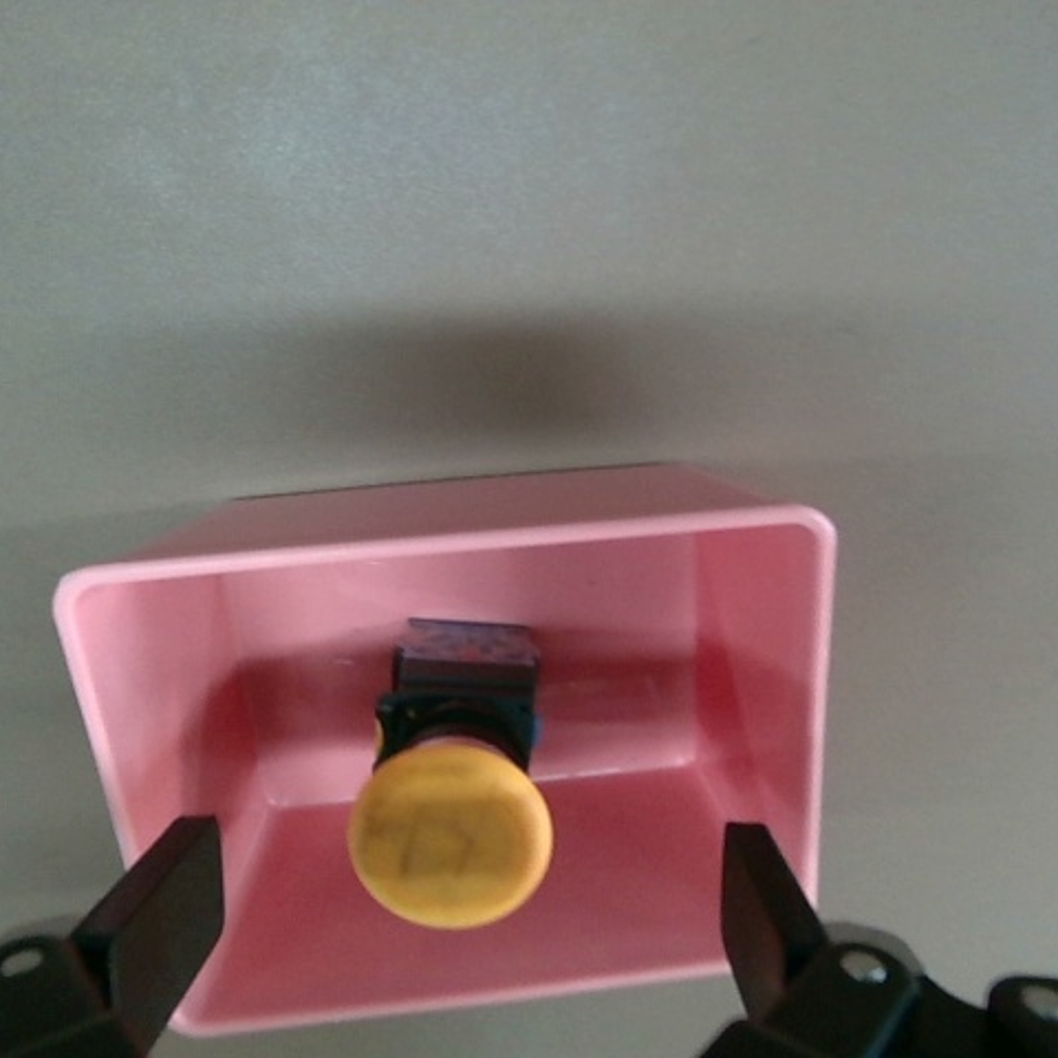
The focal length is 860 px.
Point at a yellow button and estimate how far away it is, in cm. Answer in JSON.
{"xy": [450, 825], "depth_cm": 15.9}
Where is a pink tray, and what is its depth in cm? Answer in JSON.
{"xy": [230, 649], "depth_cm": 22.7}
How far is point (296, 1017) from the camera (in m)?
0.185
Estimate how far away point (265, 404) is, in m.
0.212
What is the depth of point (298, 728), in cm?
23.9
